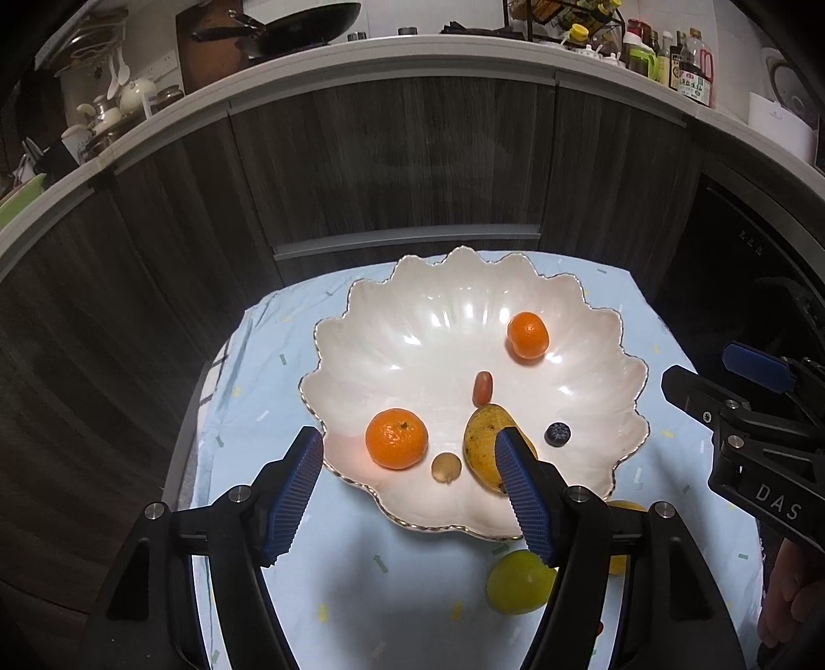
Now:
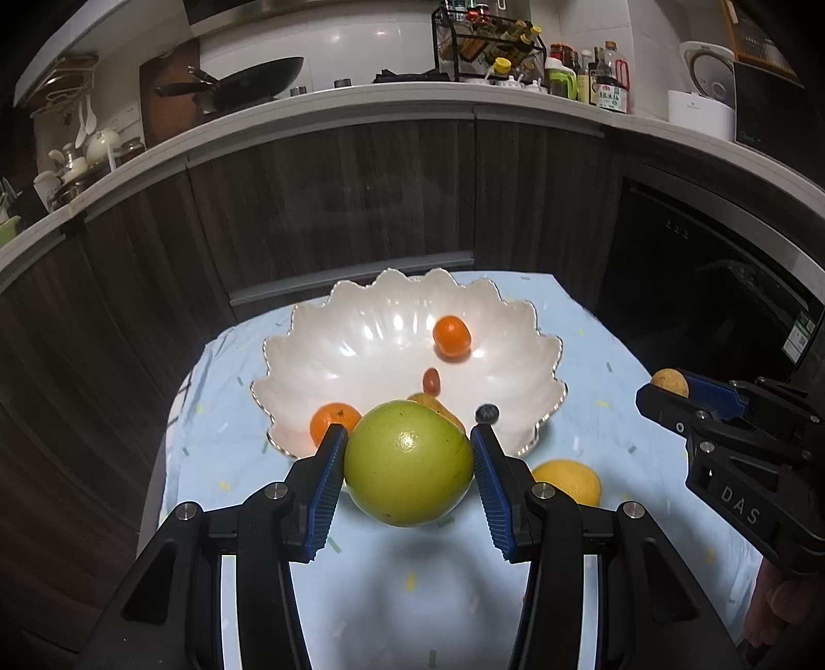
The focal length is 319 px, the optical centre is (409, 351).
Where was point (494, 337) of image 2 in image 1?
[572, 343]
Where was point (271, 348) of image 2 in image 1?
[323, 335]
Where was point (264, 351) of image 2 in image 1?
[315, 338]
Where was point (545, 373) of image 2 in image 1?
[626, 400]
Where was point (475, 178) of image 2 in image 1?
[551, 148]
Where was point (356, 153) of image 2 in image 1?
[423, 107]
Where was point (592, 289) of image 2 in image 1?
[654, 282]
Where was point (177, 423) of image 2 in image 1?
[210, 404]
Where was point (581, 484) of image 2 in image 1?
hidden
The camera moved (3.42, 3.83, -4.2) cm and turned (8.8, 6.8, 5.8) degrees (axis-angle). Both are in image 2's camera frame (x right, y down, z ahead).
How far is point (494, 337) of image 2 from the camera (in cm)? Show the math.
In image 1: (572, 343)
Lens distortion: too large to triangulate
Estimated depth ≈ 34.8 cm
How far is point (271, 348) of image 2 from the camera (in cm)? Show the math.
In image 1: (323, 335)
Lens distortion: too large to triangulate
Estimated depth ≈ 29.7 cm
